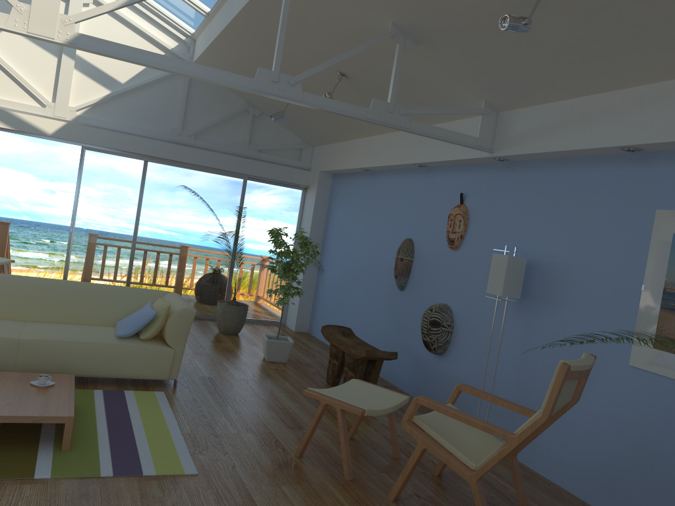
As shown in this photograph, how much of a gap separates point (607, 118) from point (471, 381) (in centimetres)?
229

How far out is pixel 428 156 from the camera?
546cm

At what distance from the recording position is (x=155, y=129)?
7.36 metres

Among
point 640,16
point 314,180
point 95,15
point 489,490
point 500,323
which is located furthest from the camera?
point 314,180

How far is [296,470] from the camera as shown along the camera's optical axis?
344 centimetres

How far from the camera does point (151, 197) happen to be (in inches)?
291

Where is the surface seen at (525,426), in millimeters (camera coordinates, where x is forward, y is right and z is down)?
(2900, 934, 862)

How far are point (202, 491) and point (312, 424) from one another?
0.81 metres

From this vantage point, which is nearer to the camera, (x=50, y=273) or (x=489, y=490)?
(x=489, y=490)

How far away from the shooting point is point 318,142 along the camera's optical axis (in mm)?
7865

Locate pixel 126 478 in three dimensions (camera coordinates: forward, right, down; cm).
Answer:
(301, -109, 116)

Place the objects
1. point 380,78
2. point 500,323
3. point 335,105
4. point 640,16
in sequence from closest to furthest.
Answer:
1. point 640,16
2. point 335,105
3. point 500,323
4. point 380,78

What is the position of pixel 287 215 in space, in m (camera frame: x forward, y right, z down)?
(8.20, -0.71, -0.53)

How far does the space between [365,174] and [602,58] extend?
386 centimetres

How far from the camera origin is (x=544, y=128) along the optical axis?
4.12 meters

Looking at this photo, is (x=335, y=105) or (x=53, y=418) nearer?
(x=53, y=418)

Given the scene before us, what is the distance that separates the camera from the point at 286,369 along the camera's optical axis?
5778 millimetres

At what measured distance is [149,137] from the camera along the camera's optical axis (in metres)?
7.32

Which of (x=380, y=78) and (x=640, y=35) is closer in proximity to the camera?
(x=640, y=35)

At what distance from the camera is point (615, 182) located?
12.3ft

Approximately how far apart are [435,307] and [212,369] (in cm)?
210

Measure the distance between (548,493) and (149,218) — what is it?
18.4ft

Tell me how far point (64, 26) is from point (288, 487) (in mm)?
2873
